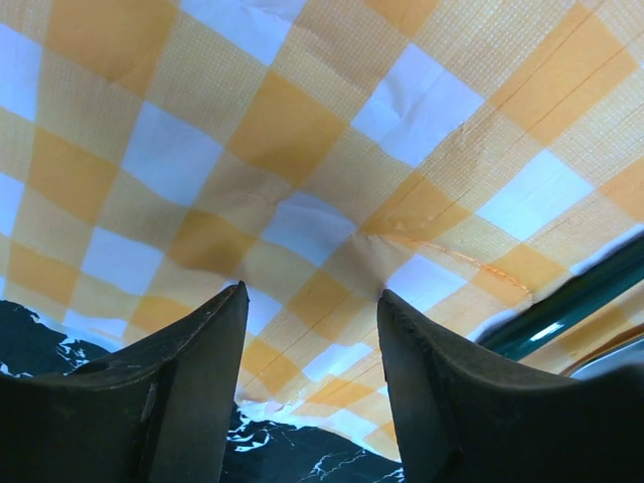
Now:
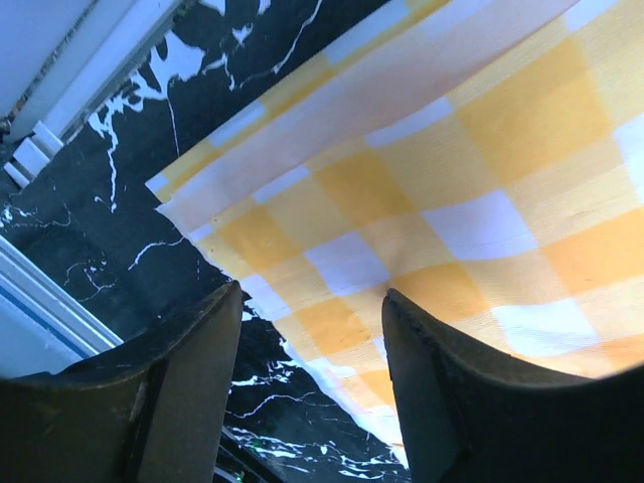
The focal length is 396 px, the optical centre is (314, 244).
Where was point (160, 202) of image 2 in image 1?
out of view
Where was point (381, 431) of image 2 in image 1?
hidden
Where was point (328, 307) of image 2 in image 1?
[18, 248]
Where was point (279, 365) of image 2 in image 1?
[67, 348]
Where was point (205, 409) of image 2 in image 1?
on the gripper
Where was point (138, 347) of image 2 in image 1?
on the gripper
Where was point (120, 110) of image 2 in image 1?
out of view
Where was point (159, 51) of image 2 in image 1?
out of view
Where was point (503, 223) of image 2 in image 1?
[18, 45]
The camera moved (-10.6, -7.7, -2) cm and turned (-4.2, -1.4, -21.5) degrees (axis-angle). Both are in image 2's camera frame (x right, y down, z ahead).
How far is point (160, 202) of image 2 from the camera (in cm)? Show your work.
Match in image 1: out of view, so can't triangulate
Depth ≈ 16.5 cm
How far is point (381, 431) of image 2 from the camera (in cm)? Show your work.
Match in image 1: hidden, so can't triangulate
Depth ≈ 22.3 cm
